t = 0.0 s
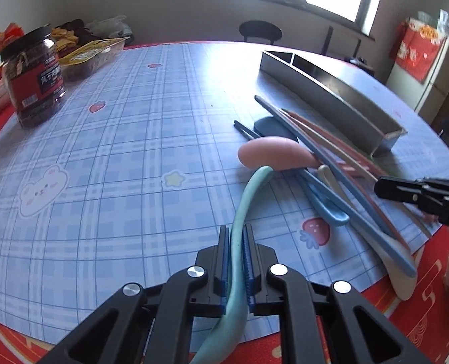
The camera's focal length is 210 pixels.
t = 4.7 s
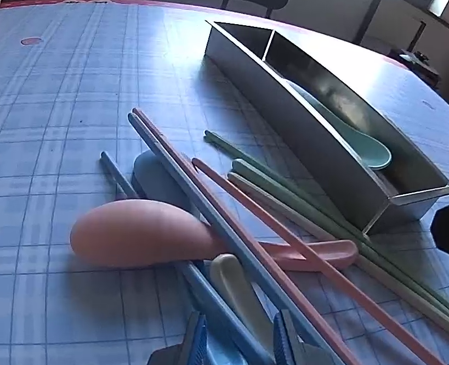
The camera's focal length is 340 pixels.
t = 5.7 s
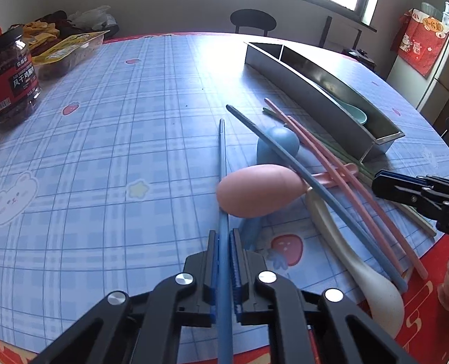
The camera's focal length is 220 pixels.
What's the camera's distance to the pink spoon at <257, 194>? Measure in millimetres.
130 millimeters
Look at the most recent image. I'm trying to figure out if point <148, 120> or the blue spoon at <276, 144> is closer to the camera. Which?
The blue spoon at <276, 144>
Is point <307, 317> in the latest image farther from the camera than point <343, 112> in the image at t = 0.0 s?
No
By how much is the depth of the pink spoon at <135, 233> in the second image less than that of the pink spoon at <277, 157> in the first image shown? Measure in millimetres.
24 millimeters
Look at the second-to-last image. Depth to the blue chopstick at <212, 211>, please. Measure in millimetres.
156 millimeters
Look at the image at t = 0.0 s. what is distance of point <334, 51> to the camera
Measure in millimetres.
1221 millimeters
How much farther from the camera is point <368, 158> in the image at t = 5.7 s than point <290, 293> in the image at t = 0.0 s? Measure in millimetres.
147 millimeters
